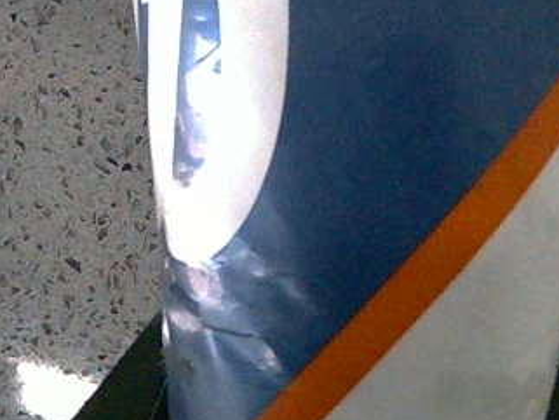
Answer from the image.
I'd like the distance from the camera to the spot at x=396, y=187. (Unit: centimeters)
6.3 cm or so.
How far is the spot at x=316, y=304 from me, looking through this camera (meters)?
Maybe 0.064 m.
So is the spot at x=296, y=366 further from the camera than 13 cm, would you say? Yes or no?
No.
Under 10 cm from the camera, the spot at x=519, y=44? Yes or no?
Yes.
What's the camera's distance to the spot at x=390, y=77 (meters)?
Approximately 0.062 m.
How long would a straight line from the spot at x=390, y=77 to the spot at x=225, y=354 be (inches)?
About 1.2 in.
